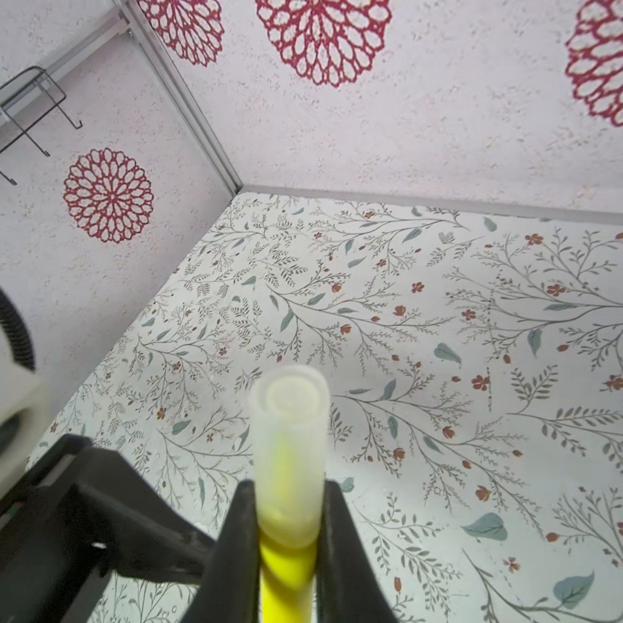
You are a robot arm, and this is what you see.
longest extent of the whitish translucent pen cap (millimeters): 36
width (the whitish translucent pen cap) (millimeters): 14
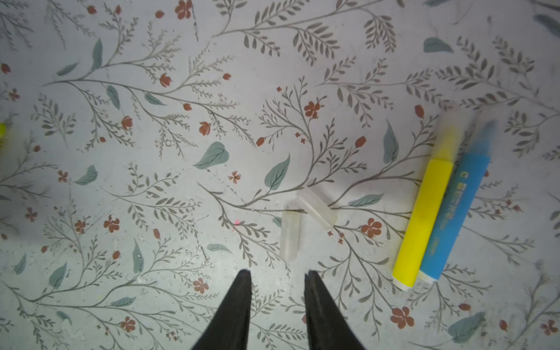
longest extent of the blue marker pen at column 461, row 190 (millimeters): 132
